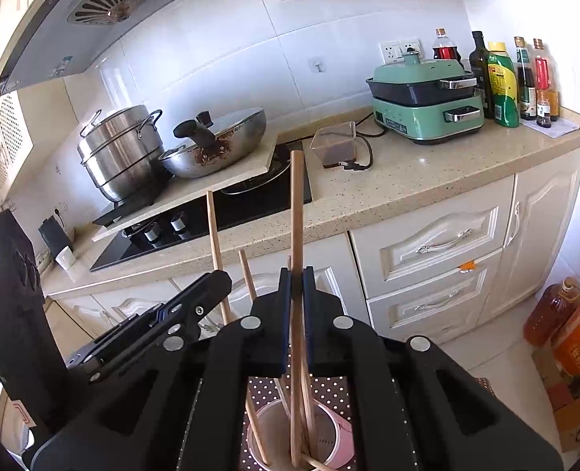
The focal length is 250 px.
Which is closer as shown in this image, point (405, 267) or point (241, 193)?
point (405, 267)

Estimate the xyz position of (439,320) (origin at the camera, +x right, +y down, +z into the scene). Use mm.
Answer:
(448, 270, 622)

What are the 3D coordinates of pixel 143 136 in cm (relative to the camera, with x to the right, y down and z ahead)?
(-41.6, -26.8, 57.0)

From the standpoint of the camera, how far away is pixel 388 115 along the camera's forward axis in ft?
1.762

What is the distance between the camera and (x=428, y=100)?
39.5 cm

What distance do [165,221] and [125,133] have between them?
27.2cm

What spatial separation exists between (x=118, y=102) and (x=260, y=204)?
834 millimetres

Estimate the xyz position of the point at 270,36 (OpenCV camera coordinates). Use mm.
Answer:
(-71, -658, 631)

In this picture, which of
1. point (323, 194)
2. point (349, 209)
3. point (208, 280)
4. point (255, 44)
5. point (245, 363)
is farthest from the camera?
point (255, 44)

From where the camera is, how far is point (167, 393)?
49mm

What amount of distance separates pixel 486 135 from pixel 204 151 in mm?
654

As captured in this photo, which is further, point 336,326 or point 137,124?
point 137,124

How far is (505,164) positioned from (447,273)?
0.282 m

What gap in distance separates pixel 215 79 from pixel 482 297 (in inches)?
44.89

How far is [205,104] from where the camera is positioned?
77.4 cm

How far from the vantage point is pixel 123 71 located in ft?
2.156

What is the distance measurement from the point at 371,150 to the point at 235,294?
1.486 ft

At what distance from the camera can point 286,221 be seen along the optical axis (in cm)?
43.6

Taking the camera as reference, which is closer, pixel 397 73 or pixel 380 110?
pixel 397 73

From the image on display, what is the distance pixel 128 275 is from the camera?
0.500 metres

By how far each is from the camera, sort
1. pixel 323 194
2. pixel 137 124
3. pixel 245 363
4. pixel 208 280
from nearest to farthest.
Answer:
pixel 245 363 < pixel 208 280 < pixel 323 194 < pixel 137 124

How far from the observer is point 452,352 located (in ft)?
2.367

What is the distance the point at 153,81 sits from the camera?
0.703 m
